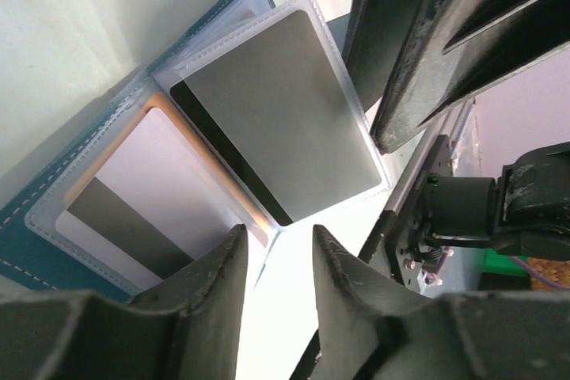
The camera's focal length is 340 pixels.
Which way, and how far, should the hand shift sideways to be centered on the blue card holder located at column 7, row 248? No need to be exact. Left 7 centimeters.
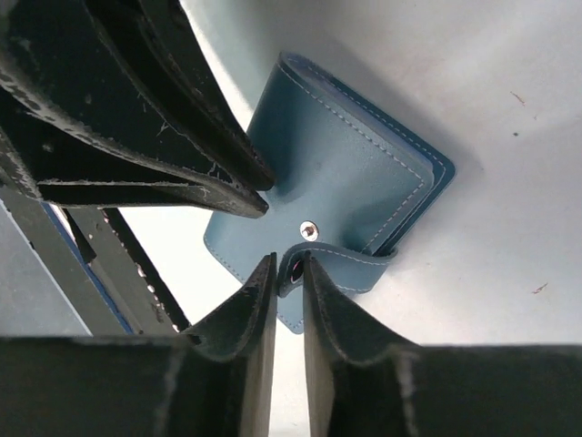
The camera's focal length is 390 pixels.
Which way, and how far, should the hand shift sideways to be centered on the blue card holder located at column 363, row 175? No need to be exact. Right 3 centimeters.
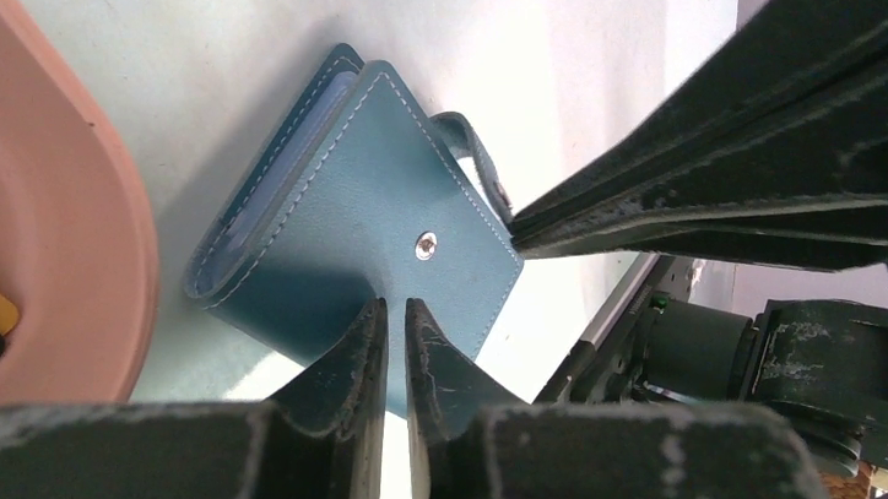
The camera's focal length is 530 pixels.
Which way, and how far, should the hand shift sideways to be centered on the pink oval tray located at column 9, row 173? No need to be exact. Left 6 centimeters.
